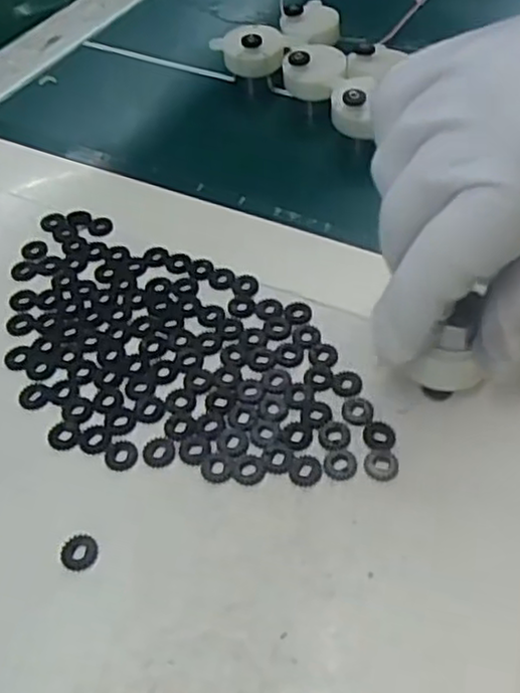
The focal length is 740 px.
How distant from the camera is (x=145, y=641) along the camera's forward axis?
0.215 m

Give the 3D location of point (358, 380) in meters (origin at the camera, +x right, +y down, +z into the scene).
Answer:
(0.035, 0.012, 0.262)

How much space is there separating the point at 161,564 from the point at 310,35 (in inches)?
10.84

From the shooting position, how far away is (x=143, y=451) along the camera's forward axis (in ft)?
0.824

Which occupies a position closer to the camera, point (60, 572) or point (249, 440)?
point (60, 572)

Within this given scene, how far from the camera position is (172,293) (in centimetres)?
29.5

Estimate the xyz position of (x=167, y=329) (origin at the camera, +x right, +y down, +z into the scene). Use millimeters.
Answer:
(-35, -7, 283)

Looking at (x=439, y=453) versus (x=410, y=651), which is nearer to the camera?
(x=410, y=651)

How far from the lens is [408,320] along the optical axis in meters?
0.229

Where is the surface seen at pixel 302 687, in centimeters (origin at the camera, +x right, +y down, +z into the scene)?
(1.1, 8.8, 20.3)

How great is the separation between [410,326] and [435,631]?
86 millimetres

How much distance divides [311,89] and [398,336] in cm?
17.0

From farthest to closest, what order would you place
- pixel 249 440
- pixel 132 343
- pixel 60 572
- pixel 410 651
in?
pixel 132 343 > pixel 249 440 > pixel 60 572 > pixel 410 651

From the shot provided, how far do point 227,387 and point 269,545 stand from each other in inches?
2.33

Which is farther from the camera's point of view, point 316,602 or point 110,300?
point 110,300

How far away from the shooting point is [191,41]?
0.420 meters

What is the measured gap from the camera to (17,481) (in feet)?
0.813

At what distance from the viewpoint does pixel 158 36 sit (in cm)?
42.2

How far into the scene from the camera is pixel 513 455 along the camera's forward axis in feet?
0.796

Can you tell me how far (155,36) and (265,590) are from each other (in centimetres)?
32.9

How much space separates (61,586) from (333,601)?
0.259ft

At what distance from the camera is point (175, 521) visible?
236 millimetres

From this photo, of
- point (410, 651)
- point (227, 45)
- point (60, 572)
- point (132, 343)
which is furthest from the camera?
point (227, 45)
